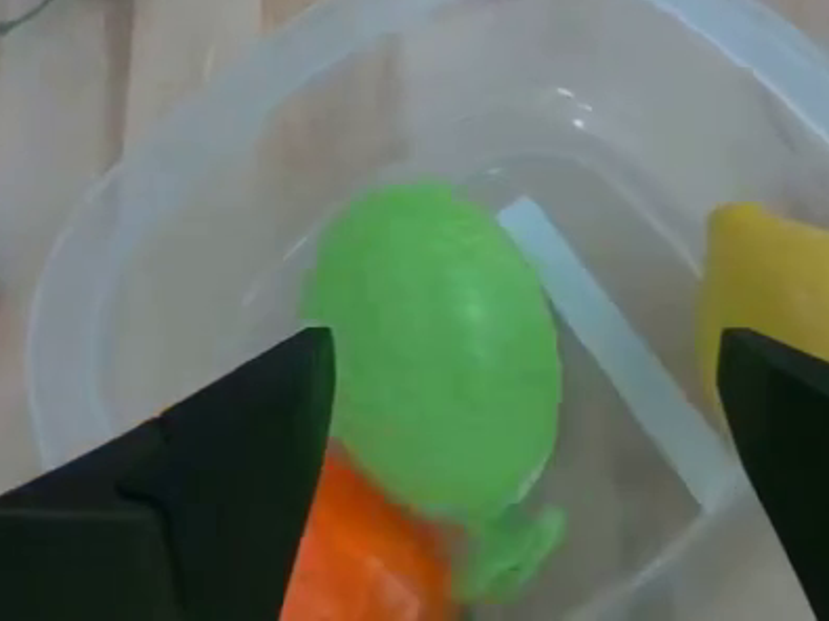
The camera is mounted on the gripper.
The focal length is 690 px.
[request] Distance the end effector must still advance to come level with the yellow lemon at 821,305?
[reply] 16 mm from the fingertips.
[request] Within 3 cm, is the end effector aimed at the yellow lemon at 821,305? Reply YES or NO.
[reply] NO
